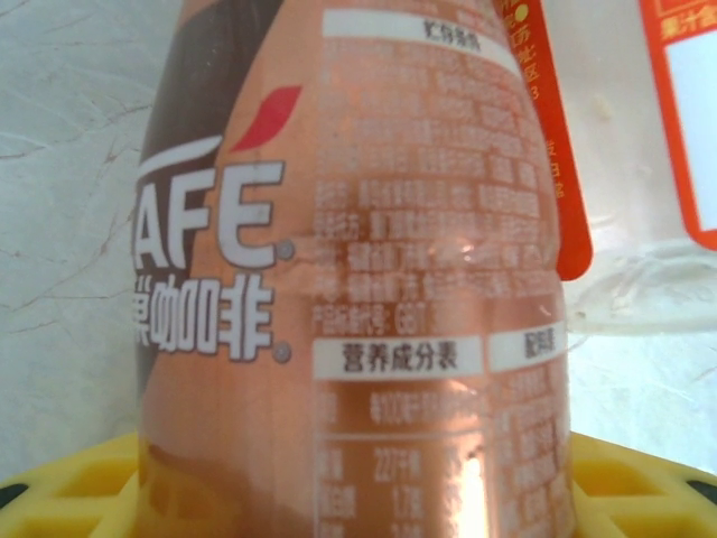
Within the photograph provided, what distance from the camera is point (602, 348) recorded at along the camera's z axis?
11.9cm

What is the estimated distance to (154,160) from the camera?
58 millimetres

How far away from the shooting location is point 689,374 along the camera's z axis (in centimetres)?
12.8

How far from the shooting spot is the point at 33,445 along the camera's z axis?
8.6 centimetres

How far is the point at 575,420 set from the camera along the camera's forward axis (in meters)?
0.117

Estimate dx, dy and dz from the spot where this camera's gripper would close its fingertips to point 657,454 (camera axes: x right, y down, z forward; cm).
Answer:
(8.7, 1.8, 3.3)

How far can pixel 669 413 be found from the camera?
126 mm

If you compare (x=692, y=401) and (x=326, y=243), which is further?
(x=692, y=401)

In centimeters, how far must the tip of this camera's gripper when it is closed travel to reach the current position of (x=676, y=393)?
9.9

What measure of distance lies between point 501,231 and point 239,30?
0.133 ft

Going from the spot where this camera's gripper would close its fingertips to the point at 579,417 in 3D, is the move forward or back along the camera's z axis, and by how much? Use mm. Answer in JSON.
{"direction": "forward", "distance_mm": 25}

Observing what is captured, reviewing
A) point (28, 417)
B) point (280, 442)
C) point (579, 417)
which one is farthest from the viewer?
point (579, 417)

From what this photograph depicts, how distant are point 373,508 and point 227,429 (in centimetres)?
1.8

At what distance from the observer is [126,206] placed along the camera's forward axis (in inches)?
3.49

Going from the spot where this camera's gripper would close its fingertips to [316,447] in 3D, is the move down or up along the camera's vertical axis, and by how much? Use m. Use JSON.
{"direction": "up", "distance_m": 0.017}

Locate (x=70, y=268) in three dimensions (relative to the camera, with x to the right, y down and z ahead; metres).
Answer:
(-0.056, 0.000, 0.086)

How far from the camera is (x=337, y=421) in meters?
0.046

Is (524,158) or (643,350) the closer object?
(524,158)

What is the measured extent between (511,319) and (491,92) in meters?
0.030

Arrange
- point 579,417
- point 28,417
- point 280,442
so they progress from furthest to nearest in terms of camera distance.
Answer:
point 579,417 > point 28,417 > point 280,442

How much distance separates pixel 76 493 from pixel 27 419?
0.035 m

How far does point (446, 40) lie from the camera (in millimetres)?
55

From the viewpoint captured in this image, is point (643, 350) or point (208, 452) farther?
point (643, 350)

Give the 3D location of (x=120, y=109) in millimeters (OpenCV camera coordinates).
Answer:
(-47, -32, 88)

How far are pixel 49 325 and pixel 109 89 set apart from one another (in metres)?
0.048

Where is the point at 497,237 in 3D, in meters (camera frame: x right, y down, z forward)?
(0.018, -0.004, 0.053)

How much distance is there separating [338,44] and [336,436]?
45 millimetres
